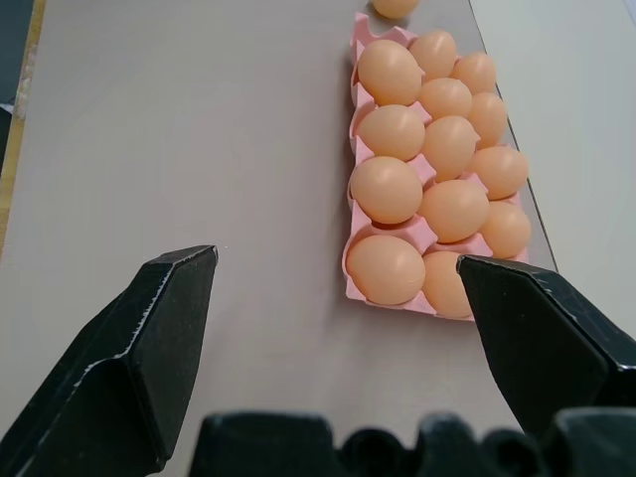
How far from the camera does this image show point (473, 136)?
264 mm

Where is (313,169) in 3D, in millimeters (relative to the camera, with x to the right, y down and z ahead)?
(0, -45, 261)

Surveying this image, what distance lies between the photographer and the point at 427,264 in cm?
22.9

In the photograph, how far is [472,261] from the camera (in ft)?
0.320

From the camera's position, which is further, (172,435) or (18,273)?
(18,273)

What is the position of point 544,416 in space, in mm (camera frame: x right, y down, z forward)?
(41, 32, 69)

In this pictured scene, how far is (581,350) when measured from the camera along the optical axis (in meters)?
0.061

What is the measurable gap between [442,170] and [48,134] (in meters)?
0.232

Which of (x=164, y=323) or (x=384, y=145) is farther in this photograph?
(x=384, y=145)

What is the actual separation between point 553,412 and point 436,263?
164 millimetres

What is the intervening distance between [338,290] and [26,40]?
0.228m

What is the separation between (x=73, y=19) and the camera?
23.6 cm

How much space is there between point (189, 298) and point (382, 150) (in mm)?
188

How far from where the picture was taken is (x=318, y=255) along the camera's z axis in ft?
0.773

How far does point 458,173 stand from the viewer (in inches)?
10.41

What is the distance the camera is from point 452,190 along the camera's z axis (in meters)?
0.244

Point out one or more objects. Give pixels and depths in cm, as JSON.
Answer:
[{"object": "carton", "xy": [349, 288], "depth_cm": 20.7}]

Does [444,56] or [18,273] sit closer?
[18,273]
